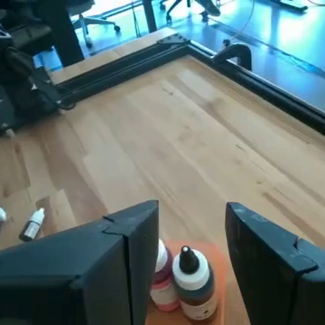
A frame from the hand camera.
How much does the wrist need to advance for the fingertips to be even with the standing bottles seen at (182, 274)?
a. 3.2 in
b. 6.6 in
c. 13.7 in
a

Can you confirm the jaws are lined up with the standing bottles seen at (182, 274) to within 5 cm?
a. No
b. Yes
a

